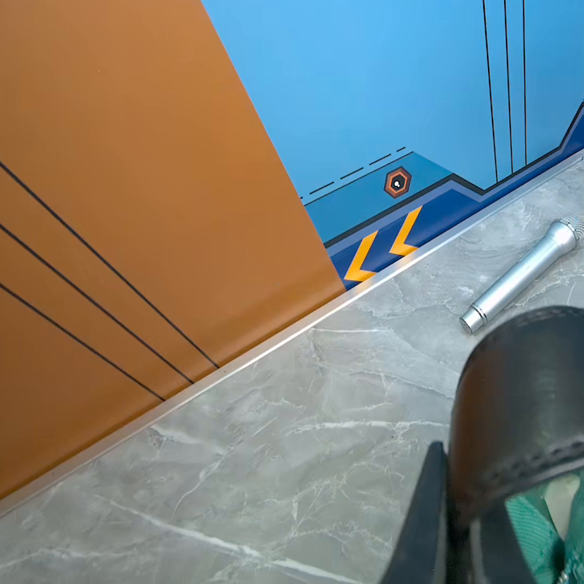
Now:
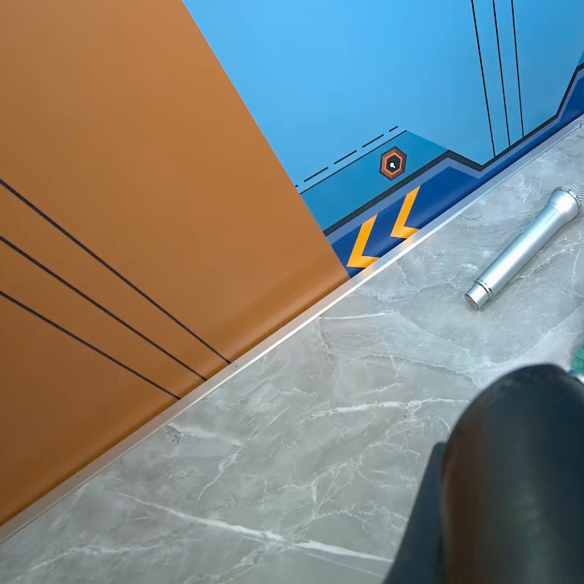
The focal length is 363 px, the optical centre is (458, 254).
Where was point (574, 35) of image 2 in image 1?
[580, 71]
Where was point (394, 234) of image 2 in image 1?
[393, 250]
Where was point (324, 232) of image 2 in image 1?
[325, 244]
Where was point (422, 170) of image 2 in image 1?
[425, 191]
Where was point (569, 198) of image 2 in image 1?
[567, 231]
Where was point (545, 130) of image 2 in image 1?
[547, 160]
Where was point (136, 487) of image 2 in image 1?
[113, 490]
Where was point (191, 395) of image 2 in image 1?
[176, 398]
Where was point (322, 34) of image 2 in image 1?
[340, 55]
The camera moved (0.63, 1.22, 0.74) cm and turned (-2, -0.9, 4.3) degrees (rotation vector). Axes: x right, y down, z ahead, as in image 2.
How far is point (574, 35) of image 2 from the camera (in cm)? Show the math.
Same point in image 1: (580, 71)
Lens distortion: small, but non-square pixels can throw off triangulation
Depth ≈ 64.4 cm
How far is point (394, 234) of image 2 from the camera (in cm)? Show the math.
Same point in image 1: (393, 250)
Lens distortion: small
With the camera's turn undone = (393, 250) rotated by (2, 0.9, -4.3) degrees = (398, 242)
Disparity in y = 242 - 234 = 8 px, too small to triangulate
Depth ≈ 60.2 cm
